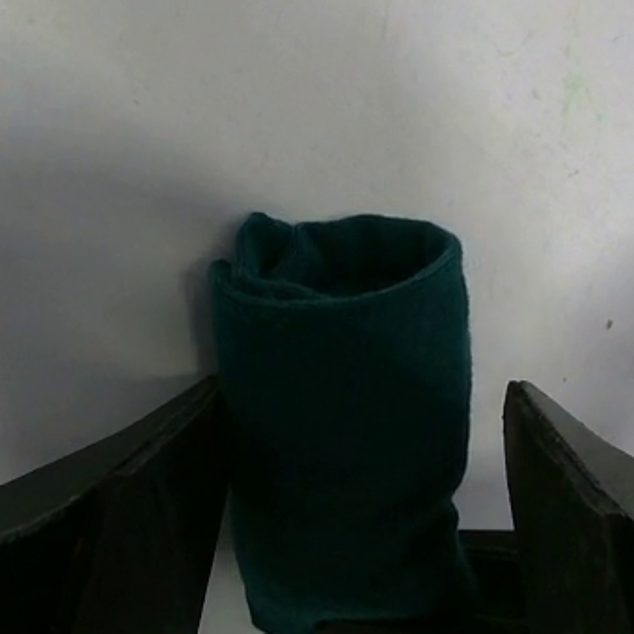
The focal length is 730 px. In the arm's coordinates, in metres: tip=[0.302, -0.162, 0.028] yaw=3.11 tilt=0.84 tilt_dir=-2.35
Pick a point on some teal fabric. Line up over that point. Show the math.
Teal fabric: at (338, 316)
Going straight down, the gripper lands at: (367, 393)
Error right in the picture ≈ -0.016 m
Error up in the picture ≈ 0.024 m
Picture right, in the arm's axes = (cos(yaw), sin(yaw)) = (cos(3.11), sin(3.11)) = (-1.000, 0.032)
Picture up, in the arm's axes = (-sin(yaw), cos(yaw)) = (-0.032, -1.000)
Move = error right × picture right + error up × picture up = -0.016 × (-1.000, 0.032) + 0.024 × (-0.032, -1.000) = (0.015, -0.025) m
Goal = tip + move = (0.302, -0.162) + (0.015, -0.025) = (0.317, -0.187) m
Distance to move = √(0.015² + (-0.025)²) = 0.029 m
Already lined up (within 0.02 m)? 0.029 ≥ 0.02, so no
